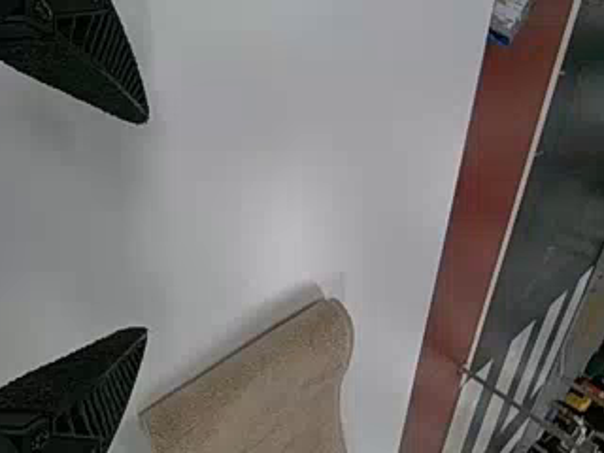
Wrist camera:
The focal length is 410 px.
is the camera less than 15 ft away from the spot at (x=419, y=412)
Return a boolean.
True
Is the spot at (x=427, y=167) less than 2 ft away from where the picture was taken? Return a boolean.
True
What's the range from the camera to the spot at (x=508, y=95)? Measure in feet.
7.0
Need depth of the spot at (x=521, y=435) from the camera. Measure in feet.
21.0
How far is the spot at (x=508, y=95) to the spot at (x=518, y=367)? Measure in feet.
11.7
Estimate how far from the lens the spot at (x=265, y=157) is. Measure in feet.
0.9
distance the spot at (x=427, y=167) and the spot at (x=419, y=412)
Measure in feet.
10.2
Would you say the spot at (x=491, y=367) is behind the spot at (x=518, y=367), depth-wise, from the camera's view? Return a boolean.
False
